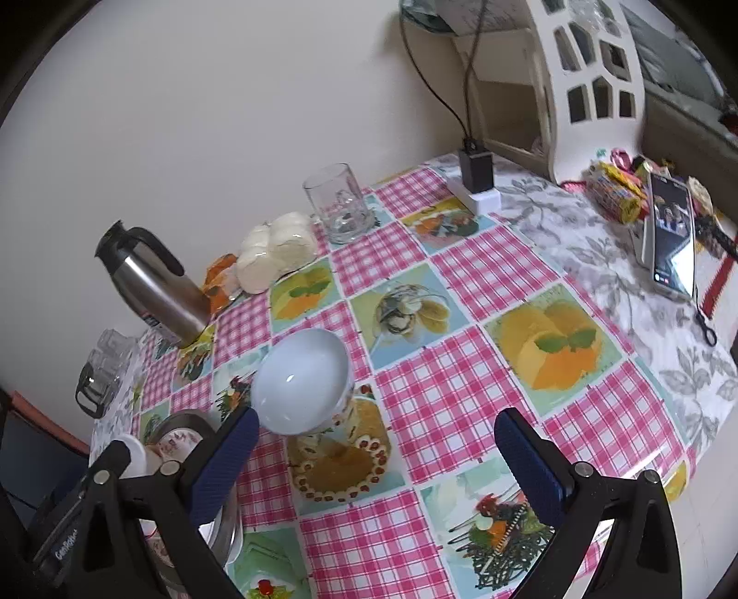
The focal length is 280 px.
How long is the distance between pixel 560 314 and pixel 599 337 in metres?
0.053

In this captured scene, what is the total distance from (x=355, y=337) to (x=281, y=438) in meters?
0.148

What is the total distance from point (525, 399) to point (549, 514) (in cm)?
18.7

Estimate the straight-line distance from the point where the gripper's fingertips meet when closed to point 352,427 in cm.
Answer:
15.8

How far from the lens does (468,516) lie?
18.3 centimetres

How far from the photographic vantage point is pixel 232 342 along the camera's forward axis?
16.32 inches

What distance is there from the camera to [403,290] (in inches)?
13.81

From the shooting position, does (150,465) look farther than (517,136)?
No

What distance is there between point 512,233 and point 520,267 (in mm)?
69

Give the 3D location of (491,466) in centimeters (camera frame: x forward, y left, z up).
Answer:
(20.3, -9.9, -11.9)

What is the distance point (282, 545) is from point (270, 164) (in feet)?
2.078

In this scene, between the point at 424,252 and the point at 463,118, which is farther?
the point at 463,118

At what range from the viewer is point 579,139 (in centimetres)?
31.9

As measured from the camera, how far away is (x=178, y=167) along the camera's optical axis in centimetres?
41.8

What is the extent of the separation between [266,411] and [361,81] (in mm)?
609

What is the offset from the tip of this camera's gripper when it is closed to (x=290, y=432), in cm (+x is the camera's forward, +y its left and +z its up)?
(10.6, 7.7, -6.1)

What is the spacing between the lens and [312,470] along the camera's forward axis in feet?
0.837

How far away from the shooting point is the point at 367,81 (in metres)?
0.420

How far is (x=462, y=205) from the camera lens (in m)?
0.417

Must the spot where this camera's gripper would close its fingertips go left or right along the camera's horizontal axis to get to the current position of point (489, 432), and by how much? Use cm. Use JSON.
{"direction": "right", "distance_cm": 9.9}

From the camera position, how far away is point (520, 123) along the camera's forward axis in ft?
1.727

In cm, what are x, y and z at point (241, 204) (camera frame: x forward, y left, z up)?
(52.6, 28.7, 26.1)

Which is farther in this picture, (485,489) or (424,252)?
(424,252)

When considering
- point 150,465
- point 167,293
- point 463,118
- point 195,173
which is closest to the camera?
point 150,465

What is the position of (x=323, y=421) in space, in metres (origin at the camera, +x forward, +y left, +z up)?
(0.228, 0.043, -0.082)

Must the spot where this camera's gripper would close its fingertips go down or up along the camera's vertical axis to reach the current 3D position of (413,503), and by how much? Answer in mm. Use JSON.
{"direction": "down", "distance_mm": 117}

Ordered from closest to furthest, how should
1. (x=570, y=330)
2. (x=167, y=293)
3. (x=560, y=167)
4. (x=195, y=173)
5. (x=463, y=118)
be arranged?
(x=570, y=330)
(x=560, y=167)
(x=167, y=293)
(x=195, y=173)
(x=463, y=118)
